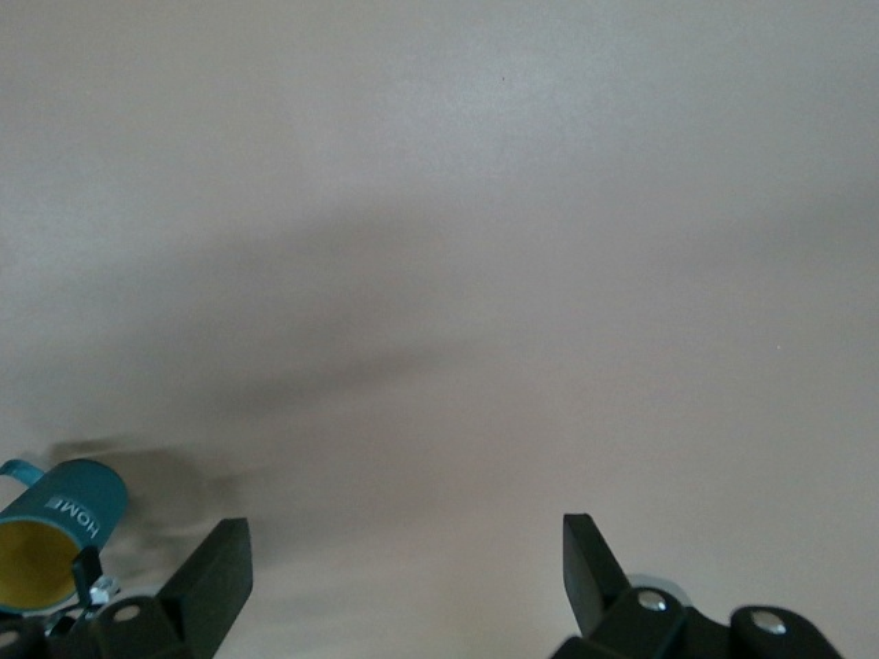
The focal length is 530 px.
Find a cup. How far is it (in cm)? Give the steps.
Pixel: (59, 533)
Endpoints: (64, 463), (64, 603)
Size in pixels = 603 - 463 = 140 px
Physical size: about 11.7 cm
Distance from the camera = focal length * physical size / size in pixels = 530 * 11.7 / 140 = 44.3 cm
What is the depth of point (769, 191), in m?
0.43
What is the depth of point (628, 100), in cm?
40.1
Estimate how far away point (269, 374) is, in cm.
46.0
